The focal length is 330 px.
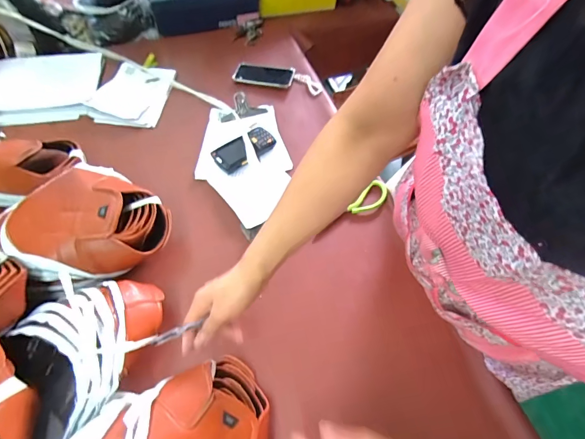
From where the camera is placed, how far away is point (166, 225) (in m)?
0.590

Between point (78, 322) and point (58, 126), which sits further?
point (58, 126)

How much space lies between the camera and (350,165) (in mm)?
381

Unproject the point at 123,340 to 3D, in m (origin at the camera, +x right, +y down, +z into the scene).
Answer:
(-0.229, 0.163, 0.447)

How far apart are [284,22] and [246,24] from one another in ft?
0.458

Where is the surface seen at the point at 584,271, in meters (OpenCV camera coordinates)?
(0.164, 0.029, 0.189)

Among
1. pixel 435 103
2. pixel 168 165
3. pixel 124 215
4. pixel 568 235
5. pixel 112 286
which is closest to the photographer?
pixel 568 235

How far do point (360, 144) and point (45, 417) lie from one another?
0.541m

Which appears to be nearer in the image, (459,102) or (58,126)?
(459,102)

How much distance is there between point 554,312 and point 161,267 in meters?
0.567

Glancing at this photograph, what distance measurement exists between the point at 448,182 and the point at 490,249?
5.6 cm

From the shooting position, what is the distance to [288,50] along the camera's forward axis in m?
1.102

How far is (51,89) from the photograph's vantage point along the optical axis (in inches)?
37.78

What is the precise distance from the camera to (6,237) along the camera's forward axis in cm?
50.2

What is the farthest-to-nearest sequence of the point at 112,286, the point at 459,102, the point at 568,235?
the point at 112,286
the point at 459,102
the point at 568,235

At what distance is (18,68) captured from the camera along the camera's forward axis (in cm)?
91.0

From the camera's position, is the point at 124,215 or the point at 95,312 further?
the point at 124,215

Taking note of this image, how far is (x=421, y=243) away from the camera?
0.446 m

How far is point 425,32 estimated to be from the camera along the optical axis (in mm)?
259

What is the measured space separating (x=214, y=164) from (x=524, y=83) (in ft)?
2.054

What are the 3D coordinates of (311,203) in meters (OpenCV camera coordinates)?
(0.023, -0.019, 0.397)

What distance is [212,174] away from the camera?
0.732m

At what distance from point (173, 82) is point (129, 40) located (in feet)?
0.884
